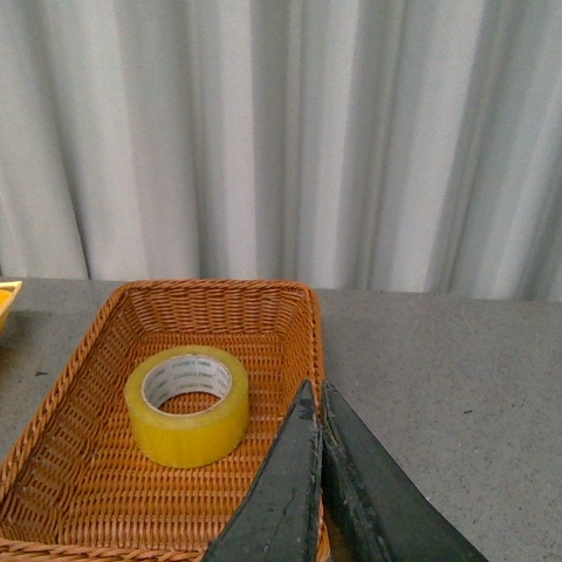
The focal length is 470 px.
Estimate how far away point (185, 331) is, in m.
0.580
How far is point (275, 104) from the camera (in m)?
0.598
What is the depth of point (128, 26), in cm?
52.6
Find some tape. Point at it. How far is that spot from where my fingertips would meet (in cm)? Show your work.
Where the fingertips would meet: at (301, 391), depth ≈ 10.0 cm
Tape: at (175, 439), depth ≈ 38.3 cm
Forward = object depth - fingertip depth = 38.3 - 10.0 = 28.3 cm
Right of the fingertips ≈ -8.2 cm
Down from the fingertips ≈ 10.4 cm
Distance = √(forward² + right² + down²) = √(28.3² + (-8.2)² + 10.4²) = 31.2 cm
